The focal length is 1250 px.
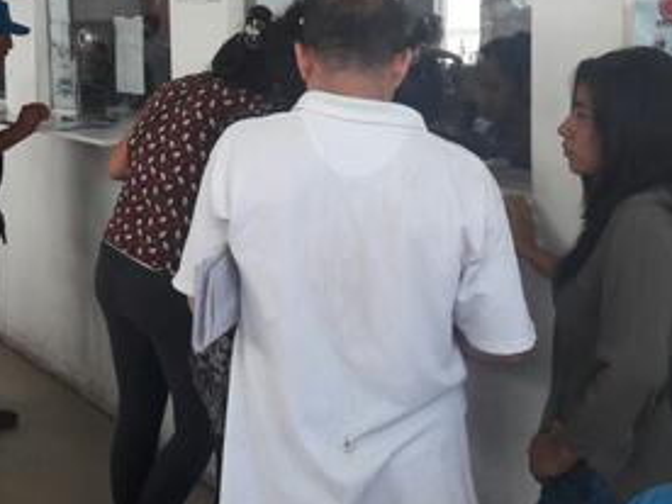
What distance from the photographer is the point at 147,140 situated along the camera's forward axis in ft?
8.55

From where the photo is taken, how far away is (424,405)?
1883 mm

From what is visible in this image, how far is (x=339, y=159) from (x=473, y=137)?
3.84 feet

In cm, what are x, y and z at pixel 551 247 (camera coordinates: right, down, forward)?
(42, -1, 251)

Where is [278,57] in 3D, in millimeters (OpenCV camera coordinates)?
(-112, -385, 2450)

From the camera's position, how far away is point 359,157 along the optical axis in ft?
5.84

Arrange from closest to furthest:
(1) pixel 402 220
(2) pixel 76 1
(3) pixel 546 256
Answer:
(1) pixel 402 220 → (3) pixel 546 256 → (2) pixel 76 1

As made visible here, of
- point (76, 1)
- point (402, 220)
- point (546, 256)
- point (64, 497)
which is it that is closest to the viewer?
point (402, 220)

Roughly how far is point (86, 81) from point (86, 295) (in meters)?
0.82

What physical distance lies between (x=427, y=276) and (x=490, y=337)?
141 millimetres

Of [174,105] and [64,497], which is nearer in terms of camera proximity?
[174,105]

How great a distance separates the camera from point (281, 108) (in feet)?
8.17

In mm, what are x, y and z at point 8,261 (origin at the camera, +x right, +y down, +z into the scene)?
(-1385, 47, 5195)

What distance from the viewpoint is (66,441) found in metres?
4.11

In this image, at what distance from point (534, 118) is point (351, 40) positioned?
31.8 inches

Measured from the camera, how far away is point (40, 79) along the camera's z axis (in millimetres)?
4823

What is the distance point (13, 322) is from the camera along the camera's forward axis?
5.21 metres

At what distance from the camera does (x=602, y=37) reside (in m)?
2.31

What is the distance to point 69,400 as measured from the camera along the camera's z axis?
4521mm

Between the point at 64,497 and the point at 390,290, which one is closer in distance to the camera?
the point at 390,290

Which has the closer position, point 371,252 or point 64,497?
point 371,252

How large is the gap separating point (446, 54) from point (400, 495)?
1361 mm

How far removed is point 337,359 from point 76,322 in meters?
2.92
